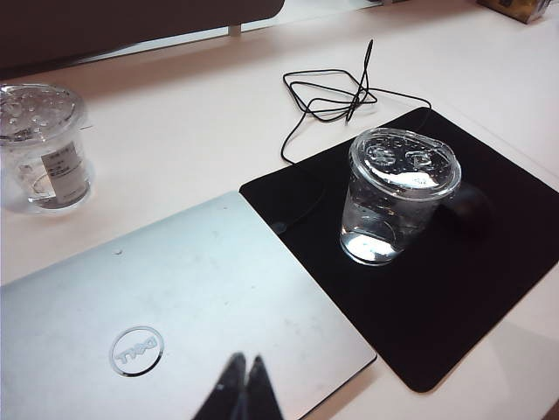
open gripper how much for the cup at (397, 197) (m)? 0.081 meters.
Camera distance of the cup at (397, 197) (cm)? 32.5 centimeters.
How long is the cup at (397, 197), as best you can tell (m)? 0.130 meters.
